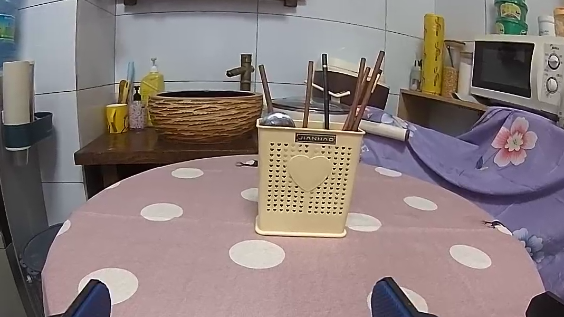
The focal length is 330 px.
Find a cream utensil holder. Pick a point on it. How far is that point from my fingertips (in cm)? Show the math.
Where the fingertips would meet: pixel (239, 271), depth: about 13.1 cm
Cream utensil holder: pixel (306, 166), depth: about 41.8 cm
Forward = object depth - fingertip depth = 41.8 - 13.1 = 28.7 cm
Right of the fingertips: about 8.7 cm
Down from the fingertips: about -6.1 cm
Total distance = sqrt(forward^2 + right^2 + down^2) = sqrt(28.7^2 + 8.7^2 + (-6.1)^2) = 30.6 cm
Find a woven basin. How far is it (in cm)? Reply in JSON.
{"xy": [185, 116], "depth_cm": 91.7}
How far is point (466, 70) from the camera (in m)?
1.006
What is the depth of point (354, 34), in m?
1.264
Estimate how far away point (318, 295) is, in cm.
33.1
